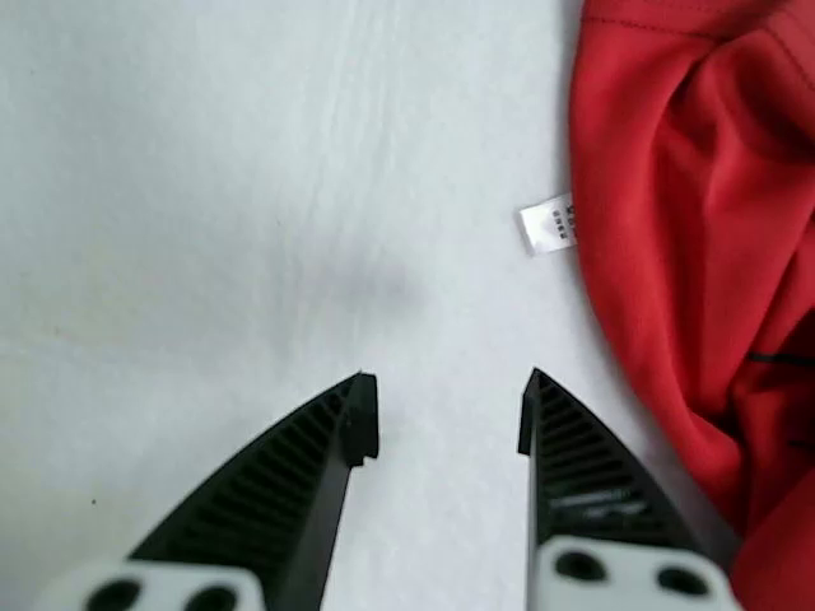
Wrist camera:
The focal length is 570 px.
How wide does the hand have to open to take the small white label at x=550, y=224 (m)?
0.017m
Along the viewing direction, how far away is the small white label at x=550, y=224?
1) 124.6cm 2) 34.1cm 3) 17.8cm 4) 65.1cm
3
